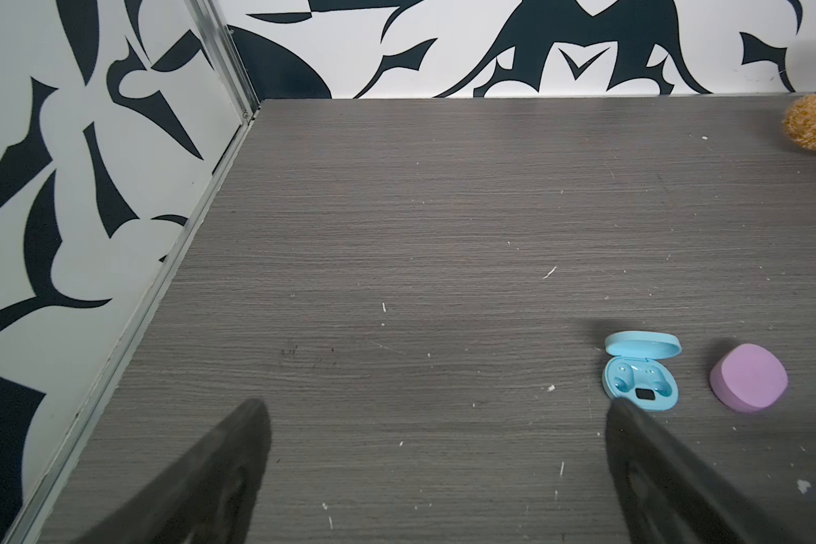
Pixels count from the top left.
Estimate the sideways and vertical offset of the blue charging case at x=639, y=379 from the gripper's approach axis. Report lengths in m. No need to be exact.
right 0.18 / down 0.16

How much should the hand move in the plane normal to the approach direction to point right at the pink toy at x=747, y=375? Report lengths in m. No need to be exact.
right 0.27 / down 0.15

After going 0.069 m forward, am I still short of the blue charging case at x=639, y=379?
Yes

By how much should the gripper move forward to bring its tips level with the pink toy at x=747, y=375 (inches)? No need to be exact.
6

